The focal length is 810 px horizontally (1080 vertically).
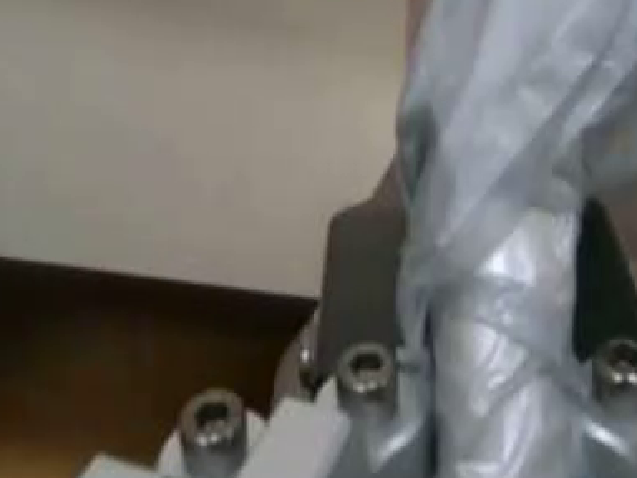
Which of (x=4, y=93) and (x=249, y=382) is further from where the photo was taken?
(x=249, y=382)

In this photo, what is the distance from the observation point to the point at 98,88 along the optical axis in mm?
337

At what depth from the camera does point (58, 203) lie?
36.6 cm

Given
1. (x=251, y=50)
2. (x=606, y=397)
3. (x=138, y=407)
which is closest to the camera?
(x=606, y=397)

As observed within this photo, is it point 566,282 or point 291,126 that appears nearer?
point 566,282

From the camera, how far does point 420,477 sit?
105mm

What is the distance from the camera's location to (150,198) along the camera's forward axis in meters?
0.368

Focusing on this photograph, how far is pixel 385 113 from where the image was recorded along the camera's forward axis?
353mm

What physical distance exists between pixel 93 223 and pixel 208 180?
0.177 feet

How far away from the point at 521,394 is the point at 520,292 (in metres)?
0.010

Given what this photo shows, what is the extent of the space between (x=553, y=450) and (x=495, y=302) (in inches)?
0.61

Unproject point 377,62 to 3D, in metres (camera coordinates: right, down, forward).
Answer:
(0.026, -0.057, 0.339)

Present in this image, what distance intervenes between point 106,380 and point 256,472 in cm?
55.5

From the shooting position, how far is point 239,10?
0.322 meters

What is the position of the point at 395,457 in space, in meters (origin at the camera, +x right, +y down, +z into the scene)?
(0.010, 0.020, 0.102)

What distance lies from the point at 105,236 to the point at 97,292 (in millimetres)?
299

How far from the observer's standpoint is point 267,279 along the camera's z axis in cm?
39.7

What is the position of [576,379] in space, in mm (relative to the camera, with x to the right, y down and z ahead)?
(34, 14, 104)

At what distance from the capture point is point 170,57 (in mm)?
332

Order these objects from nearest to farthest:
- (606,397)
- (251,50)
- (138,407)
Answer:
(606,397) < (251,50) < (138,407)

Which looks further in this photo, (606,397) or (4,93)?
(4,93)

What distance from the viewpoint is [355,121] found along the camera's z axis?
355 millimetres
